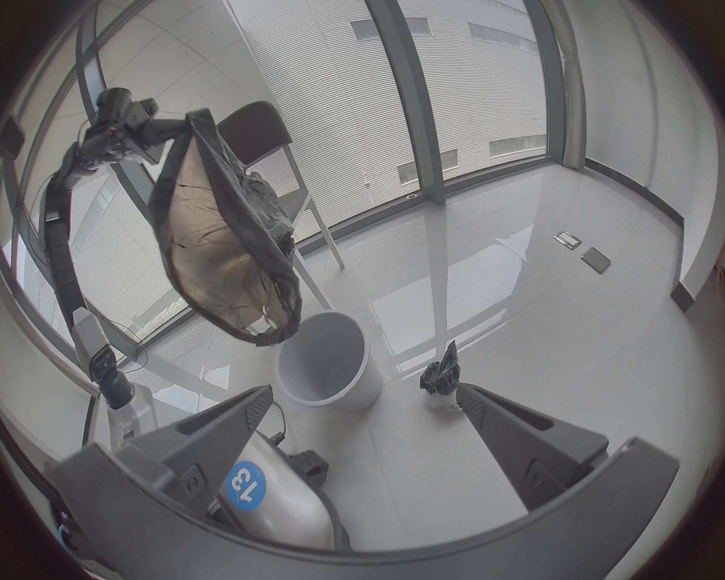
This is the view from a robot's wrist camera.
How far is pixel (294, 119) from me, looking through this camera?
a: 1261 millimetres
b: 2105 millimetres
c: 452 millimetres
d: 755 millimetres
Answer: d
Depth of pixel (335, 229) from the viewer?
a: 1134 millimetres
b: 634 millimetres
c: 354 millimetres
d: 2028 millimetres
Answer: a
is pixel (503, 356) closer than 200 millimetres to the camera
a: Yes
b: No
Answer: b
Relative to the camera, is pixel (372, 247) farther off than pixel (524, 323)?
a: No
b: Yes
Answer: b
